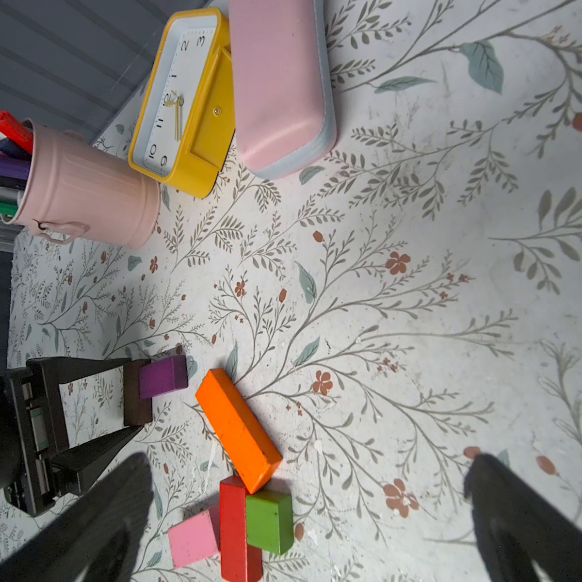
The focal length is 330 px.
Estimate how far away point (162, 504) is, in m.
0.31
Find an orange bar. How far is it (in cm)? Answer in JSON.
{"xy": [252, 453], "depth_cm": 23.4}
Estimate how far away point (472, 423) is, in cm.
17.0
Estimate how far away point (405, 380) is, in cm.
19.2
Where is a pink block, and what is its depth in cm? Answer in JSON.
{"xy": [194, 534], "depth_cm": 25.8}
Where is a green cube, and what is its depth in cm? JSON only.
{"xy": [268, 506], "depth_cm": 22.0}
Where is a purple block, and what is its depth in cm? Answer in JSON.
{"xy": [162, 377], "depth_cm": 30.7}
